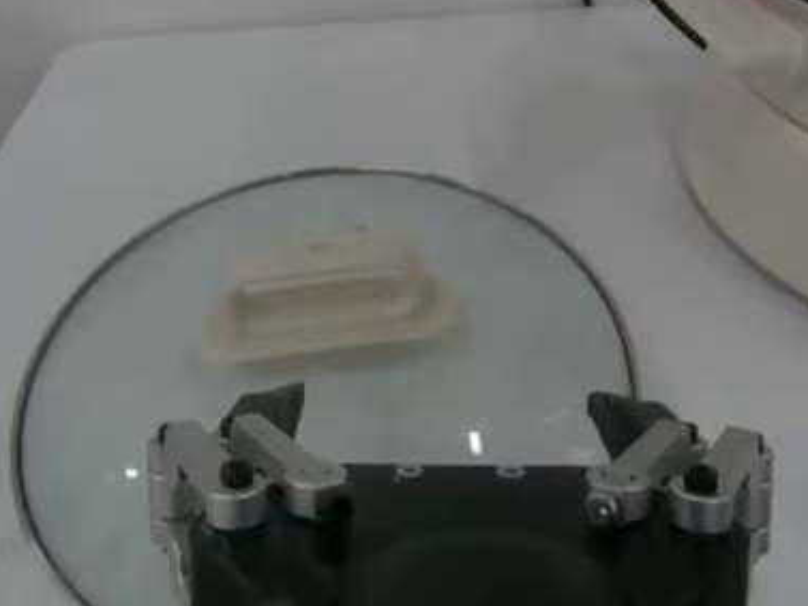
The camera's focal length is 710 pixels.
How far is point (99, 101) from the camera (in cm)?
52.1
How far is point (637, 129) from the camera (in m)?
0.492
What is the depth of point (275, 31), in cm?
60.3
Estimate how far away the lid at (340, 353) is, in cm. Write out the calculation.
True size ≈ 29.1 cm
Edges: (14, 477), (582, 263)
Apparent size = sqrt((582 - 14)^2 + (477 - 263)^2) = 607 px
Depth = focal length * true size / apparent size = 710 * 29.1 / 607 = 34.0 cm
